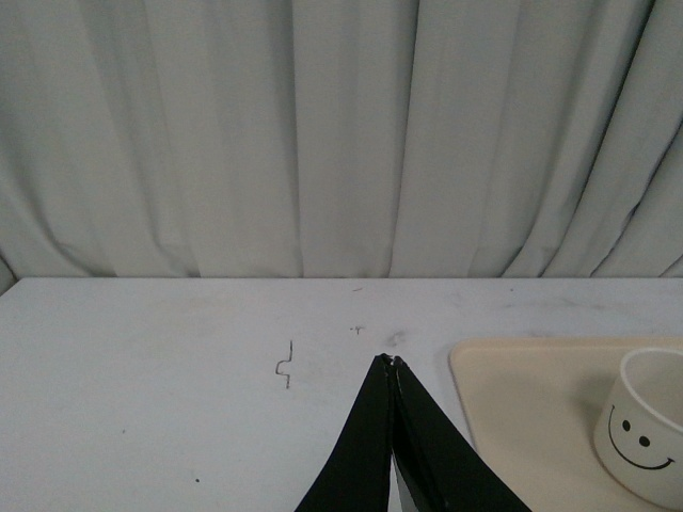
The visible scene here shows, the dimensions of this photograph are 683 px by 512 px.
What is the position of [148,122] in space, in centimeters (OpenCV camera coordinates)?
(-21.3, -15.5, 46.8)

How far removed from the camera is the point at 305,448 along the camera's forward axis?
36.9 centimetres

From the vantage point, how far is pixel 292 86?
17.42 inches

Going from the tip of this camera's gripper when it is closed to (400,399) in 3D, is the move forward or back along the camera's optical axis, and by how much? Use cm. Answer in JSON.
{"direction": "back", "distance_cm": 2.0}

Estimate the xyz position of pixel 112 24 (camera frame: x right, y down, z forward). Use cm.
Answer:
(-22.3, -23.2, 41.1)

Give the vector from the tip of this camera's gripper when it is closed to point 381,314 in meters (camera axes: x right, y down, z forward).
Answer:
(0.041, 0.043, 0.429)

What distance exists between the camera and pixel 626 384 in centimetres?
31.9

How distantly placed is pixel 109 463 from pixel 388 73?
17.25 inches

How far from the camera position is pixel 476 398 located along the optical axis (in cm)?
41.3

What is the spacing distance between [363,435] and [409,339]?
43.0 centimetres

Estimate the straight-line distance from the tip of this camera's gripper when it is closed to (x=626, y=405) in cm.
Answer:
30.8

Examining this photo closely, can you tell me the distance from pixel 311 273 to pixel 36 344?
33.6cm

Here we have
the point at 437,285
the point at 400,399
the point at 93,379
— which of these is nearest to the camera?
the point at 400,399

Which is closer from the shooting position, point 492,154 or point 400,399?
point 400,399

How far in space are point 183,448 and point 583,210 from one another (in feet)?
1.670

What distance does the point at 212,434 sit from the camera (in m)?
0.382

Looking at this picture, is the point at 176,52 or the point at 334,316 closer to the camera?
the point at 176,52

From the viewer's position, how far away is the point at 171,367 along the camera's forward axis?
455 millimetres

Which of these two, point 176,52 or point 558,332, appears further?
point 558,332

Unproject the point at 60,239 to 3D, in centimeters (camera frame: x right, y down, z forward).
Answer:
(-37.8, -3.1, 56.8)

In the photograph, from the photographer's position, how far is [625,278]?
1.959ft

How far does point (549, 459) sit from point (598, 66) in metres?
0.376

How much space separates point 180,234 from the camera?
555 millimetres

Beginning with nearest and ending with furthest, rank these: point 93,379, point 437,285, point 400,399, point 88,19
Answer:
point 400,399 < point 88,19 < point 93,379 < point 437,285

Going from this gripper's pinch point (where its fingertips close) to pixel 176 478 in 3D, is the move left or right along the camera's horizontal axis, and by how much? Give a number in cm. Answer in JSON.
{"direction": "left", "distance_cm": 14.3}

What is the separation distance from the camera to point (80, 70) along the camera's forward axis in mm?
427

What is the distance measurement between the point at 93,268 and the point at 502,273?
579mm
